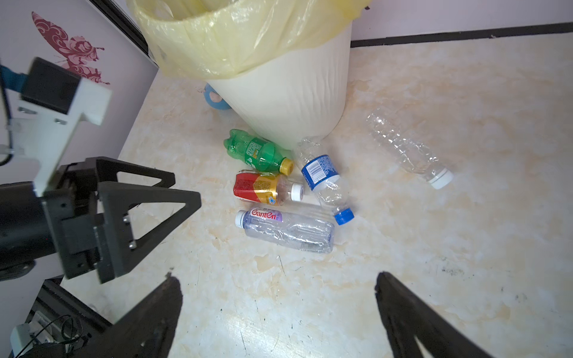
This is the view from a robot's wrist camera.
> If a wipe transition reveals the image starting from the right edge, is the gripper revealed after or before the blue cap seen at (345, 215)?
1: before 2: after
2
> If this photo were turned upside down, would the blue cap seen at (345, 215) show up to the left or right of the white cap seen at (442, 179)?
1: right 2: left
1
> If the gripper moves right in the camera's view, relative to the white cap seen at (442, 179) is it heading away from it or toward it?
1: away from it 2: toward it
2
